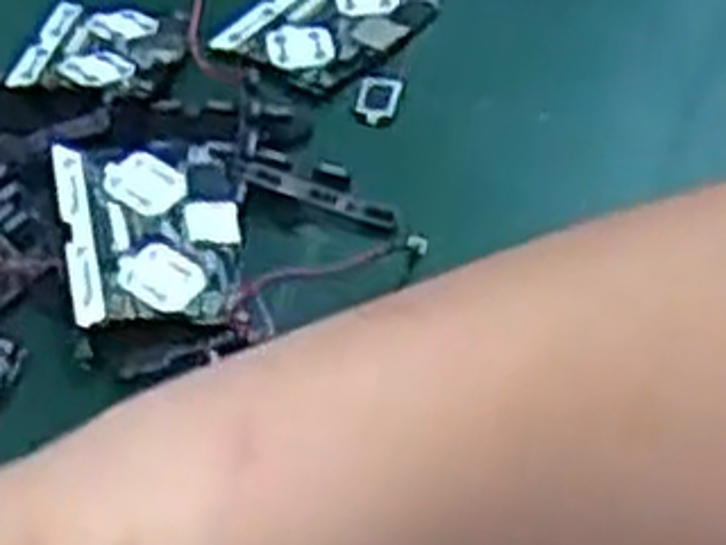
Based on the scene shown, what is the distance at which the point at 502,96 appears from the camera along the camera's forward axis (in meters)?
0.501

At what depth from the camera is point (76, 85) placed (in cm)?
48.3

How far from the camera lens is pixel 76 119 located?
473 mm

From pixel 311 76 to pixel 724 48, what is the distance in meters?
0.127

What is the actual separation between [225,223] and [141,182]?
0.028 m

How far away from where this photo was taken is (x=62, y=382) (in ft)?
1.348

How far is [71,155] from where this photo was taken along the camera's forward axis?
44.8cm

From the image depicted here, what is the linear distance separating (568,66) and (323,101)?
0.252 ft

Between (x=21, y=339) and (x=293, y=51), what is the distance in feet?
0.476

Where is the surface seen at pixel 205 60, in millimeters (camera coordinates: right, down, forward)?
(-49, -66, 505)

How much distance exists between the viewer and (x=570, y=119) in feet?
1.636

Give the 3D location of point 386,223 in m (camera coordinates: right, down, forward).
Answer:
(0.006, -0.014, 0.458)

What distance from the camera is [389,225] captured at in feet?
1.503

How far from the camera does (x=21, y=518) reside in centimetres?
27.7

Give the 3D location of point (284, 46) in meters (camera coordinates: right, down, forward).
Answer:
(-0.025, -0.071, 0.513)

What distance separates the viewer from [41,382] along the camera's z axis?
41.0 centimetres

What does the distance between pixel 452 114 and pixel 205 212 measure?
0.091 meters
